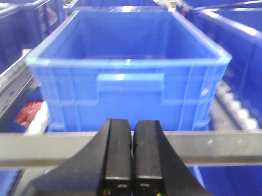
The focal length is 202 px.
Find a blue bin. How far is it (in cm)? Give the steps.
Position in the image: (127, 81)
Edge pixels: (29, 66), (228, 64)
Apparent size = √((228 − 29)² + (66 − 64)²) = 199 px
Real size ≈ 30.5 cm
Distance = focal length × real size ÷ apparent size = 202 × 30.5 ÷ 199 = 31.0 cm
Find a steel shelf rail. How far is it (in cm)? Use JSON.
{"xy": [213, 144], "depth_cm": 38.2}
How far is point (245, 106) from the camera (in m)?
0.464
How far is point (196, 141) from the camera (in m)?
0.376
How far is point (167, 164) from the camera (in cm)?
8.1
